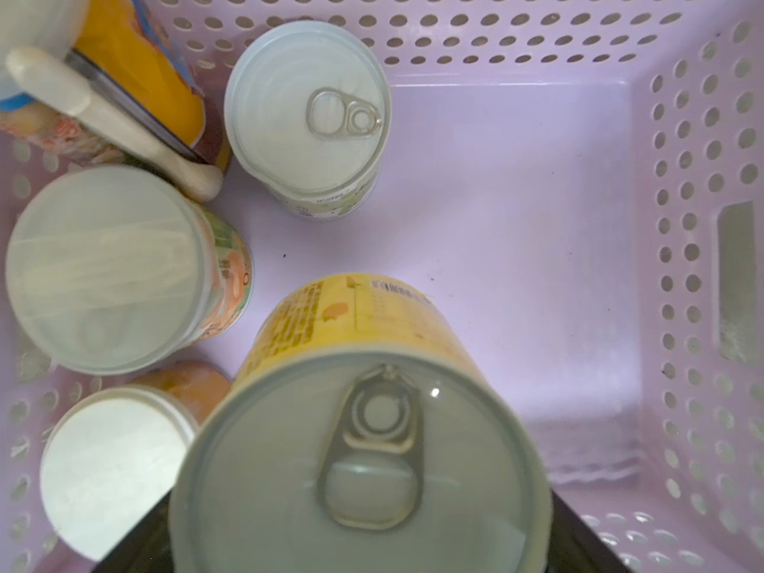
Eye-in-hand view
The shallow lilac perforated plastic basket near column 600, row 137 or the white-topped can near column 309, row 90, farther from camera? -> The shallow lilac perforated plastic basket.
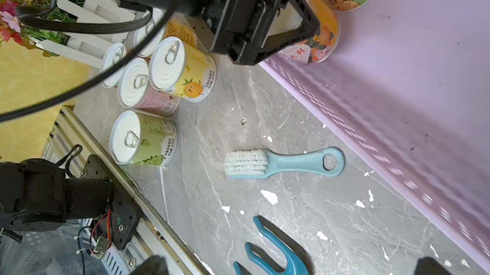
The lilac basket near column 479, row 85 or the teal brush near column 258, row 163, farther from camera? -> The teal brush.
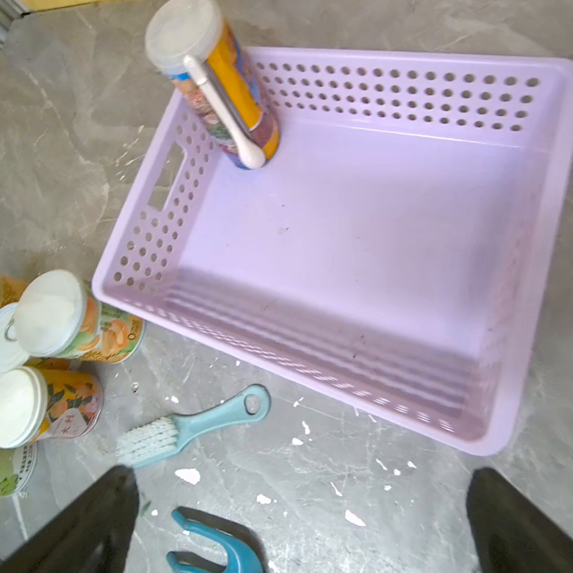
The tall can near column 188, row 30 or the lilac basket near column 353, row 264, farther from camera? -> The lilac basket.
